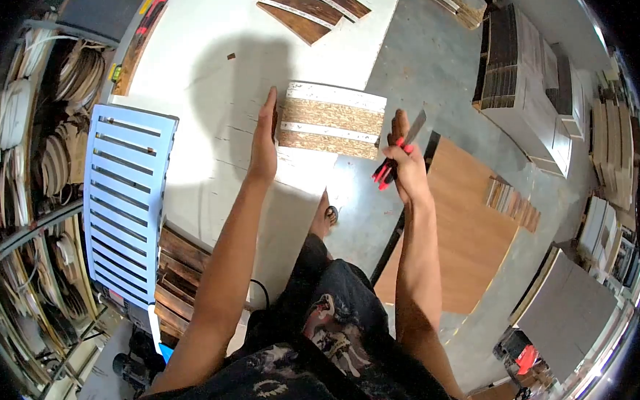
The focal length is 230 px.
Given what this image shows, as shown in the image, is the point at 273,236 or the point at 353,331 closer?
the point at 353,331

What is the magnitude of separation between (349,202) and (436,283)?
1020 mm

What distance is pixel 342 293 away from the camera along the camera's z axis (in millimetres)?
517

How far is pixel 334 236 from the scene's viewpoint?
1356 millimetres

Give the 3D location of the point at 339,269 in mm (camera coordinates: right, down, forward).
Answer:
(56, 193, 599)

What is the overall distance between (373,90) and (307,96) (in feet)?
3.471

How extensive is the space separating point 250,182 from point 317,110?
0.174 m

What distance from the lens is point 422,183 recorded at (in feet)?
1.125

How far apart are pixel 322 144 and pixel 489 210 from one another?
1.360m

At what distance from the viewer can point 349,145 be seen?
40.2 cm

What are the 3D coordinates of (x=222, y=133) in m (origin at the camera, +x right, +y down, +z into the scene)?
(-0.208, -0.145, 0.439)

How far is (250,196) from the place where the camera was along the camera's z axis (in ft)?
1.127

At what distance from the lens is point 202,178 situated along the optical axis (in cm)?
45.5

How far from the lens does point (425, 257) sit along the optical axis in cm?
34.6

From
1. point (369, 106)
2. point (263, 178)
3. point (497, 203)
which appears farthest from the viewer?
point (497, 203)

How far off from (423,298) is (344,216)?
102.0cm

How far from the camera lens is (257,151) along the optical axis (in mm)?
332

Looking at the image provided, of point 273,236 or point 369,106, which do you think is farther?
point 273,236

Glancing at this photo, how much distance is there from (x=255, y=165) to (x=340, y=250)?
1.091 metres

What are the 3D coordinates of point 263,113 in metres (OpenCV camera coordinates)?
(-0.083, -0.129, 0.309)

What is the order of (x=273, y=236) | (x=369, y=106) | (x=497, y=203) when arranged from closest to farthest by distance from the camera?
1. (x=369, y=106)
2. (x=273, y=236)
3. (x=497, y=203)

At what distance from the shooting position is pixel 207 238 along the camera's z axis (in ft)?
1.588

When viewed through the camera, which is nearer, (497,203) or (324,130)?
(324,130)
